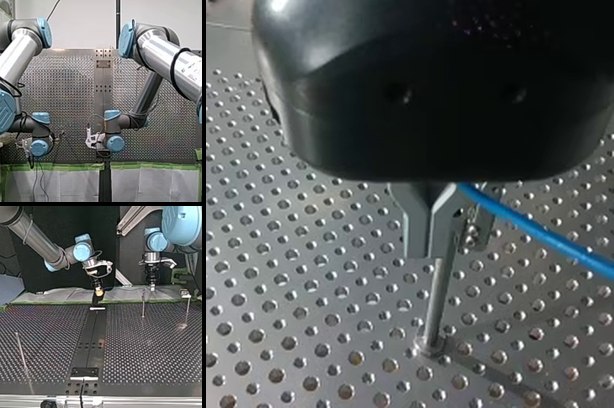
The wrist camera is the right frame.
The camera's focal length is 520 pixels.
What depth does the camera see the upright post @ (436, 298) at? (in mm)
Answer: Approx. 258 mm.
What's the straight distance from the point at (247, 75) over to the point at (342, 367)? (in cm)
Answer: Approx. 28.6 cm.
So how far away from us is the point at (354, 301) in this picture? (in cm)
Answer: Approx. 31.7 cm.
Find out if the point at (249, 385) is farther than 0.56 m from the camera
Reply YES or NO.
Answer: NO.
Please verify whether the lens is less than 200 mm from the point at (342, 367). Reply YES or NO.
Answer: NO.
